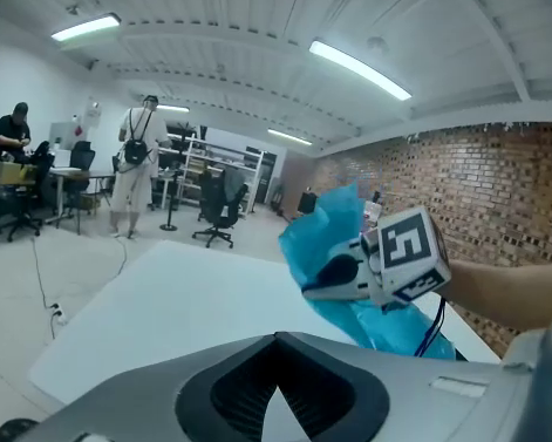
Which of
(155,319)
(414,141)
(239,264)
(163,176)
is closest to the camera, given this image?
(155,319)

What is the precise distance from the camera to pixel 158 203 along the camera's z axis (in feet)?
11.802

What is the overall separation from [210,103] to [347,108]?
10.311ft

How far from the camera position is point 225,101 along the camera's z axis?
3.568 m

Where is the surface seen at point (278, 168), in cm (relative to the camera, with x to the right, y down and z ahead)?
(7.9, -163.9, 539.8)

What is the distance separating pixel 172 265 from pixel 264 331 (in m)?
0.320

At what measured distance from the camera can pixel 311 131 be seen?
4.253 m

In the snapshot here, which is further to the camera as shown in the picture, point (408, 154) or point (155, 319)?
point (408, 154)

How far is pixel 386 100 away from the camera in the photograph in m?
2.074

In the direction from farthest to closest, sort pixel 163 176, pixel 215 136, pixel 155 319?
pixel 215 136, pixel 163 176, pixel 155 319

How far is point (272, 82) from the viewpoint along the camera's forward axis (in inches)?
101.35

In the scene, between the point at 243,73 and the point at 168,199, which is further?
the point at 168,199

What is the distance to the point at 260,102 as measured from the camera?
132.06 inches

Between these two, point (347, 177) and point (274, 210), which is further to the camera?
point (274, 210)

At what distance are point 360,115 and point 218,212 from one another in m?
2.906

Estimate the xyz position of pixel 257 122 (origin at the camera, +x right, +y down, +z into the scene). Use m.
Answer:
(-0.468, -2.593, 4.341)

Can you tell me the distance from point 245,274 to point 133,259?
160.0 cm

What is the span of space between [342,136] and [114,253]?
4669 mm

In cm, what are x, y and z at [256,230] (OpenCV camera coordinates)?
(-44.0, 20.6, 386.6)

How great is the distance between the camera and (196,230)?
277.5cm

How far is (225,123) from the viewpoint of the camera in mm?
4257

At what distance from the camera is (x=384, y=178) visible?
239.0 centimetres

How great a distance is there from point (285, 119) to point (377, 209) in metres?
3.042
